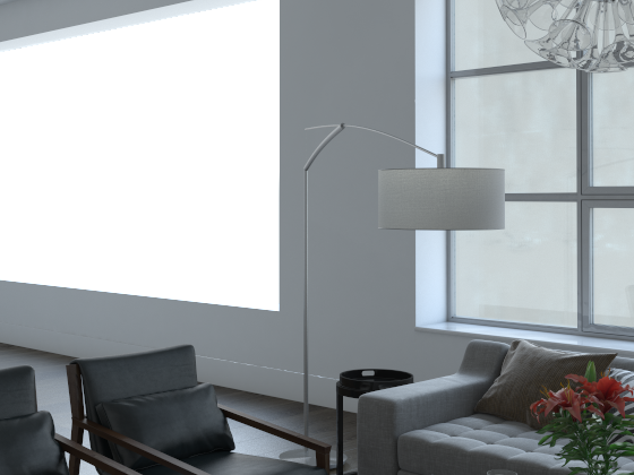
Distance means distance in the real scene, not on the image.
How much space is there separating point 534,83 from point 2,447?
1408cm

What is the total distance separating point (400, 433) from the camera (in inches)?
167

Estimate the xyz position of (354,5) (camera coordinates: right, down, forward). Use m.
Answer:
(0.24, -1.50, 6.41)

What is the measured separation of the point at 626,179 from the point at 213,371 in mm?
11692

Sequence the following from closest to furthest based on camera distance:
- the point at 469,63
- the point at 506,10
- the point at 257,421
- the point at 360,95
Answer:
the point at 506,10 → the point at 257,421 → the point at 360,95 → the point at 469,63

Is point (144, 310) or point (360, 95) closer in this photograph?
point (360, 95)

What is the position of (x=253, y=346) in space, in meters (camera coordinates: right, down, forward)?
(-0.45, 0.77, 7.13)

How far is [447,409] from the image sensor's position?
448 centimetres

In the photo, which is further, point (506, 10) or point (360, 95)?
point (360, 95)

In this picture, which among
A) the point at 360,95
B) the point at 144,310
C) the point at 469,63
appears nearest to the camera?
the point at 360,95

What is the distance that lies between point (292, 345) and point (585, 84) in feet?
8.51

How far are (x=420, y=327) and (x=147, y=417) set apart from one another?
240 centimetres

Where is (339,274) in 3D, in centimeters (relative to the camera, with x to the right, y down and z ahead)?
(14, 24, 656)

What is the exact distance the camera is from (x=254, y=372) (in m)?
7.11

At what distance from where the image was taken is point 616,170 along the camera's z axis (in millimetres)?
17641

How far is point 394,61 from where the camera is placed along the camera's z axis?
620 cm

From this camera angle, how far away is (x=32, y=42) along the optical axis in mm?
9428

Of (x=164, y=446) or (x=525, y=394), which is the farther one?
(x=525, y=394)

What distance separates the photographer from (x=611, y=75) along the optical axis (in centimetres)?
1782

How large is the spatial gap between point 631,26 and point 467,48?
14.7 m

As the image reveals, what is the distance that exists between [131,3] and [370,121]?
8.93ft

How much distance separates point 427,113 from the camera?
20.3 feet

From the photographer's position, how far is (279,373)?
6941 mm
